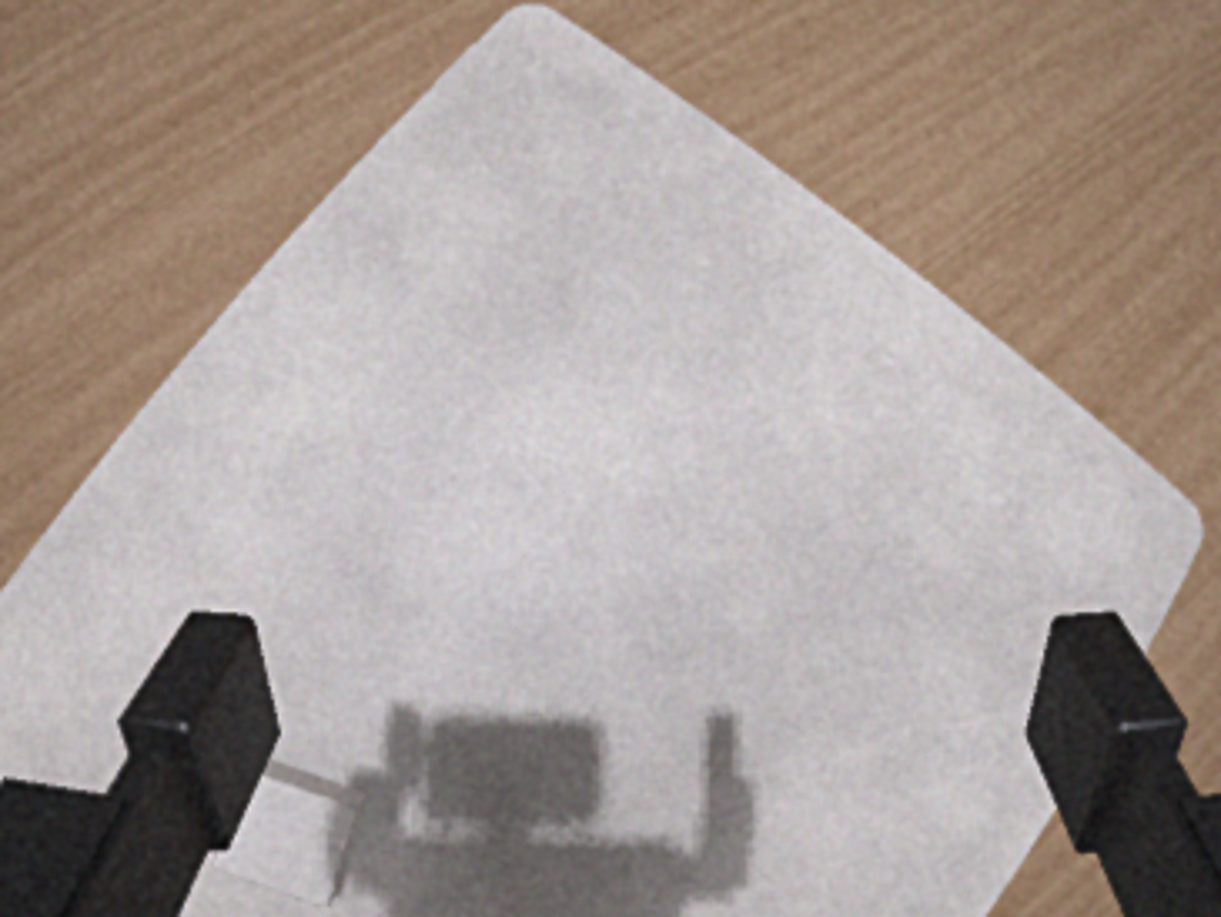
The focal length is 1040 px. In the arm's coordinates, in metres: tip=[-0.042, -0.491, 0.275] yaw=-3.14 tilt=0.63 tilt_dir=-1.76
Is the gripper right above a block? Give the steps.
Block: pixel (296, 835)
Spot straight below the gripper: (555, 657)
Error right in the image ≈ -0.080 m
Error up in the image ≈ -0.059 m
Image right, in the arm's axes = (cos(yaw), sin(yaw)) = (cos(-3.14), sin(-3.14)) = (-1.000, -0.002)
Image up, in the arm's axes = (-sin(yaw), cos(yaw)) = (0.002, -1.000)
Move = error right · image right + error up · image up = -0.080 · (-1.000, -0.002) + (-0.059) · (0.002, -1.000) = (0.080, 0.059) m
Target = tip + move = (-0.042, -0.491) + (0.080, 0.059) = (0.038, -0.432) m
Distance to move = √(0.080² + 0.059²) = 0.099 m
Lined up (within 0.02 m)? 0.099 ≥ 0.02, so no
